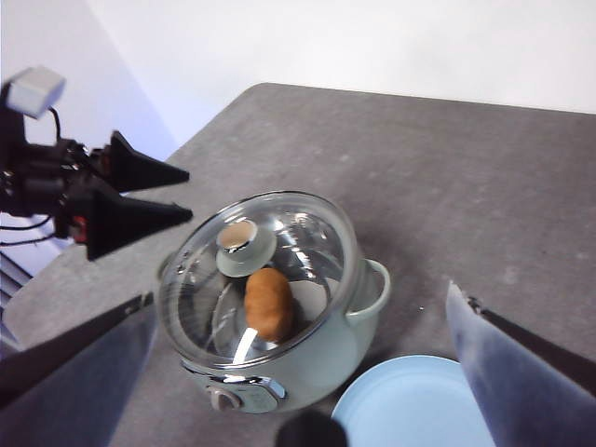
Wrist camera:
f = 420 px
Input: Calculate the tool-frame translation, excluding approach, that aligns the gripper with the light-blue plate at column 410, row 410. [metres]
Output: right 0.113, down 0.280
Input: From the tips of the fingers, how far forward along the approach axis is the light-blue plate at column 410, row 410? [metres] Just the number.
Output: 0.233
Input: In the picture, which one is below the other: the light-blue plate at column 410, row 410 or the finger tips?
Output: the light-blue plate at column 410, row 410
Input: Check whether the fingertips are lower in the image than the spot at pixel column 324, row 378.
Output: no
